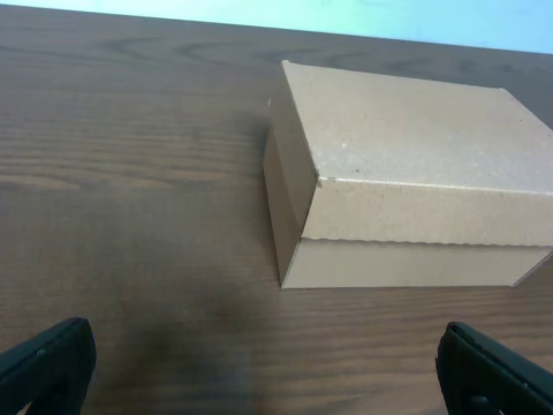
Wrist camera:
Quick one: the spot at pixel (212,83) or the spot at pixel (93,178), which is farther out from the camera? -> The spot at pixel (212,83) sits farther back.
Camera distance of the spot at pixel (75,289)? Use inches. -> Its depth is about 9.1 inches.
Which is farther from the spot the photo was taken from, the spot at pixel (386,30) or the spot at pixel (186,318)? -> That's the spot at pixel (386,30).
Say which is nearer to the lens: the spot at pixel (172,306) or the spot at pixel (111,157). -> That's the spot at pixel (172,306).
